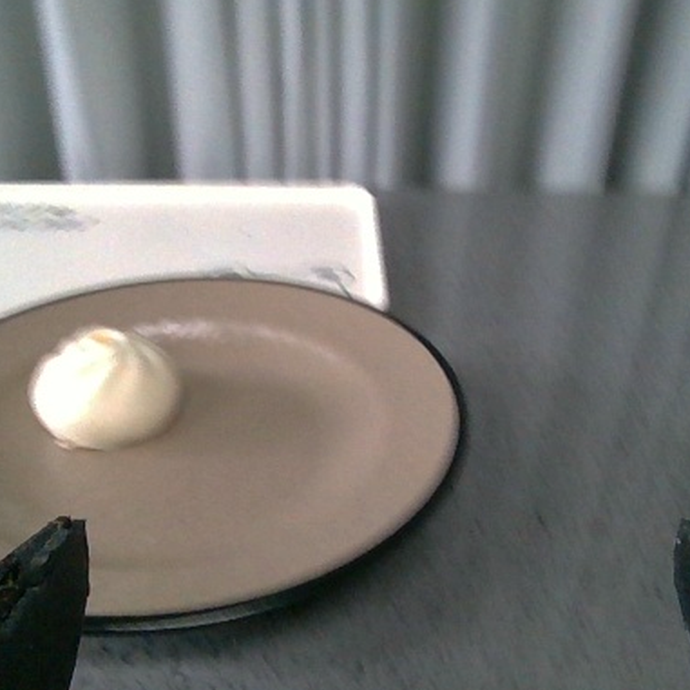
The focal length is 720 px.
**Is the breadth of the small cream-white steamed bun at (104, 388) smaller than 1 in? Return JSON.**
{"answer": false}

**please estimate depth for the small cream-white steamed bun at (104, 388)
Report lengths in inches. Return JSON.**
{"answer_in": 10.8}

